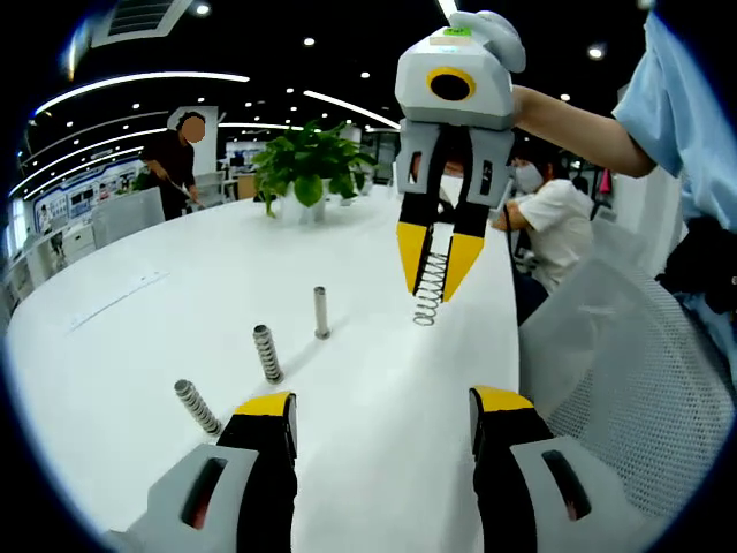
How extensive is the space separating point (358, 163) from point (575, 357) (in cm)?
65.6

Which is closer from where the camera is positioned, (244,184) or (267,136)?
(244,184)

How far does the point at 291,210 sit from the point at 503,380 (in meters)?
0.646

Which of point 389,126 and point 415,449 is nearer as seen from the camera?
point 415,449

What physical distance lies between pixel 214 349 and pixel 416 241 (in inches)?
9.21

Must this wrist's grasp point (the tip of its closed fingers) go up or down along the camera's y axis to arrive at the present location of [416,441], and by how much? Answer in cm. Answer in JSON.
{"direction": "down", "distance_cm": 6.5}

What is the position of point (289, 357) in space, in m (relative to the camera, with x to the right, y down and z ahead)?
(-0.090, 0.078, 0.226)

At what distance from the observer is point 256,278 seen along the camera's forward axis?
364mm

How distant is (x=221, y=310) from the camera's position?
0.278 metres

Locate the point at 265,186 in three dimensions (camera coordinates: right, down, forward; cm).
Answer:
(-33.6, -27.9, 63.2)

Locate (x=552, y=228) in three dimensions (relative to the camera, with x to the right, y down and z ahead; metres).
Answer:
(0.672, -0.201, 0.763)

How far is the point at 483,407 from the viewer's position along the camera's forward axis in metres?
0.084

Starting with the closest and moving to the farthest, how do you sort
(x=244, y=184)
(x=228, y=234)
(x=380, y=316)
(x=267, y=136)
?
(x=380, y=316) < (x=228, y=234) < (x=244, y=184) < (x=267, y=136)

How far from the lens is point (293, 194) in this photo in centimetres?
61.8

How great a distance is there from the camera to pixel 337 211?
0.840 metres

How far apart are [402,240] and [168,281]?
0.425 metres

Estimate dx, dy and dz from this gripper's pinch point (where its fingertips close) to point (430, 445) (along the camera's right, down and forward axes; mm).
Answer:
(36, 68, 39)

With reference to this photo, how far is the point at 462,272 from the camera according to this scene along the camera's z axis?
153 millimetres

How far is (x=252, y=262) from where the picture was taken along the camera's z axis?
417 millimetres

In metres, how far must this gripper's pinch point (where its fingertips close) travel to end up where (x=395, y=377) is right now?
0.108

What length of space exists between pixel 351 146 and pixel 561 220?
786 millimetres

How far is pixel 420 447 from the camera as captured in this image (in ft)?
0.501

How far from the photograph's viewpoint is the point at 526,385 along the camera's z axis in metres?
0.220

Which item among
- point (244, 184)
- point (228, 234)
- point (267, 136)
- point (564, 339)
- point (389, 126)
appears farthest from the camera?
point (389, 126)

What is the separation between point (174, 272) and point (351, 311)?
368 mm

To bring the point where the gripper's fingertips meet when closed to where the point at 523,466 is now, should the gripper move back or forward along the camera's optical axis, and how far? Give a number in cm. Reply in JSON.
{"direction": "back", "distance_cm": 7.1}

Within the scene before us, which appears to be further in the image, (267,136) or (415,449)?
(267,136)
